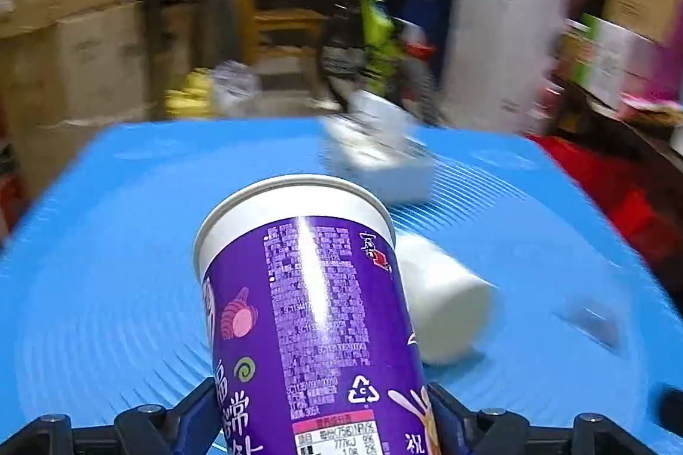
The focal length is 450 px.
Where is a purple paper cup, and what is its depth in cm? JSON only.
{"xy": [319, 381], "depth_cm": 10.5}
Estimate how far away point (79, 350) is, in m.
0.27
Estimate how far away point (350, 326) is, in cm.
11.2
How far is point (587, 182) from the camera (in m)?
0.91
